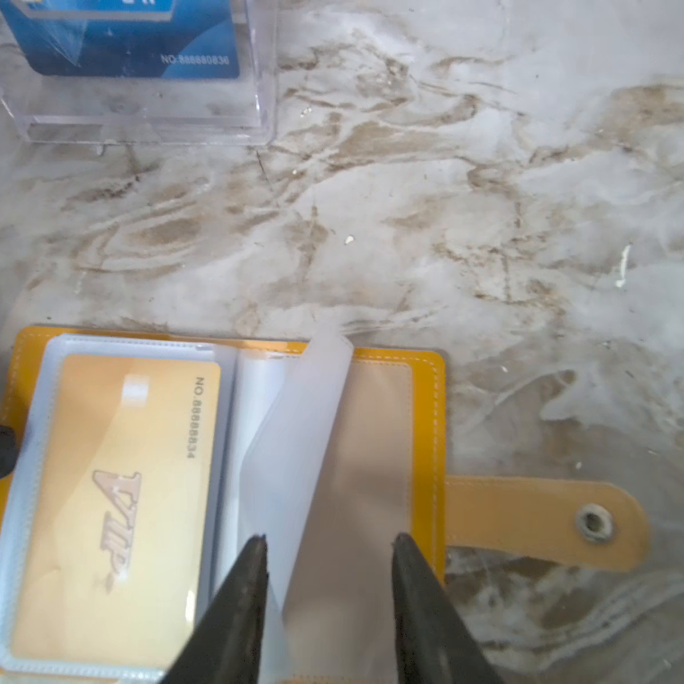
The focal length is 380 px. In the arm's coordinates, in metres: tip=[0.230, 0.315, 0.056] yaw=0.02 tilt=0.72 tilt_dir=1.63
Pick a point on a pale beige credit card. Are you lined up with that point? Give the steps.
Pale beige credit card: at (108, 590)
Spot straight below the gripper: (329, 527)
Error right in the picture ≈ -0.067 m
Error up in the picture ≈ -0.016 m
Picture right, in the arm's axes = (cos(yaw), sin(yaw)) = (cos(0.02), sin(0.02)) = (1.000, 0.020)
Picture up, in the arm's axes = (-sin(yaw), cos(yaw)) = (-0.020, 1.000)
Move = error right × picture right + error up × picture up = -0.067 × (1.000, 0.020) + (-0.016) × (-0.020, 1.000) = (-0.067, -0.017) m
Goal = tip + move = (0.230, 0.315) + (-0.067, -0.017) = (0.163, 0.298) m
Distance to move = √((-0.067)² + (-0.017)²) = 0.069 m
Lined up (within 0.02 m)? 0.069 ≥ 0.02, so no
